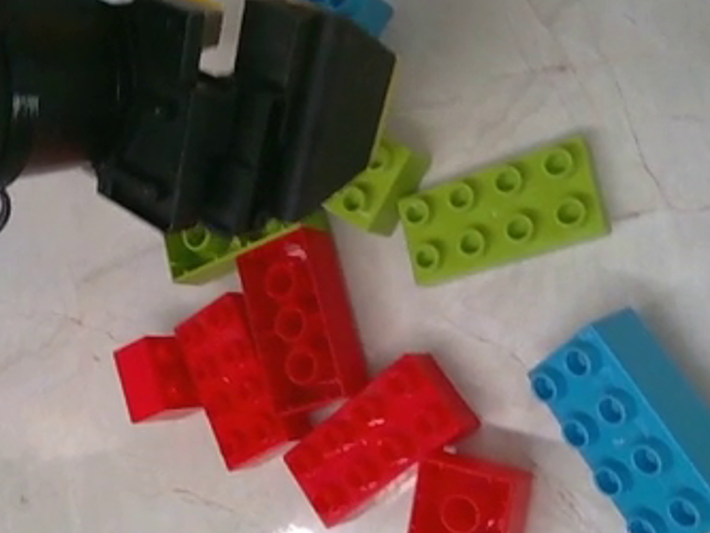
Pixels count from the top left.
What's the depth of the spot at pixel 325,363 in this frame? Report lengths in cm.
The z-distance from the camera to the spot at pixel 325,363 is 30.1 centimeters.
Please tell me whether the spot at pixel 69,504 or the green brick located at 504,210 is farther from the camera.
From the camera's viewpoint, the farther of the spot at pixel 69,504 and the green brick located at 504,210 is the spot at pixel 69,504.
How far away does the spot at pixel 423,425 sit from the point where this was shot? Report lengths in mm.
In this image, the depth of the spot at pixel 423,425 is roughly 282 millimeters.
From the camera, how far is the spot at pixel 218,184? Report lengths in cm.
The distance from the camera to the spot at pixel 218,184 is 23.6 centimeters.
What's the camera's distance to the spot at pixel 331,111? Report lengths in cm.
The spot at pixel 331,111 is at a depth of 23.8 centimeters.
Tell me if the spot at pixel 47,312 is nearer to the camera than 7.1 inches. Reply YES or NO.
NO
